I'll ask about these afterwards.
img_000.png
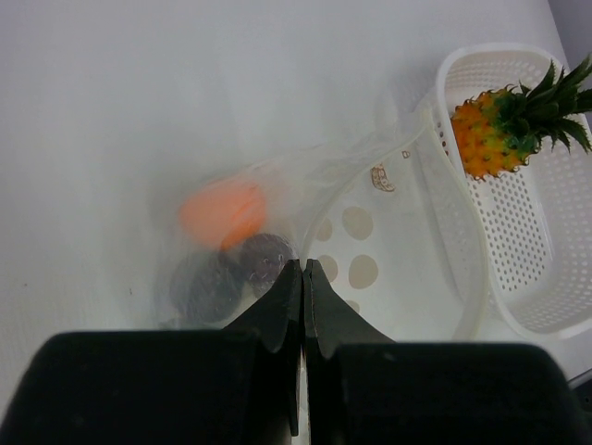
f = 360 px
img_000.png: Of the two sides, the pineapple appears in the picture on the right.
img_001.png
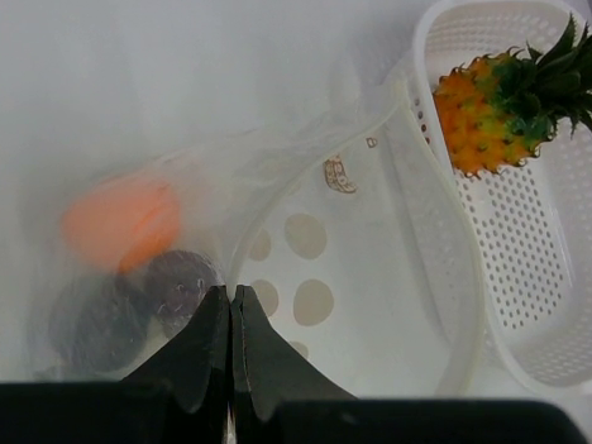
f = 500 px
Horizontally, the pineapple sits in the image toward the right.
